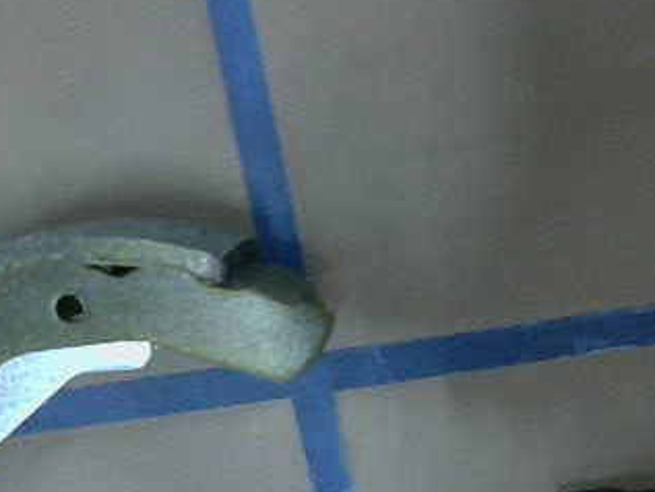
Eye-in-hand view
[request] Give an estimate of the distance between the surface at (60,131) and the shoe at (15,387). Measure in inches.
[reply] around 2.4in
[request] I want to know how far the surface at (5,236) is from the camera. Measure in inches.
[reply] around 9.3in
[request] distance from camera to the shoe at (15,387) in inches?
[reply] around 8.9in
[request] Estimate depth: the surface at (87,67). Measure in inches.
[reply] around 9.0in
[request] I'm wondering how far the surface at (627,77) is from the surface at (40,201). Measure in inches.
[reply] around 5.5in
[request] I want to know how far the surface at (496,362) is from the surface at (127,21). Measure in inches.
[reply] around 4.6in
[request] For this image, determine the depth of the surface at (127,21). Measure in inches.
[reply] around 8.9in
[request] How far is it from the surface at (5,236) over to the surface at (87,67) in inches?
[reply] around 1.8in
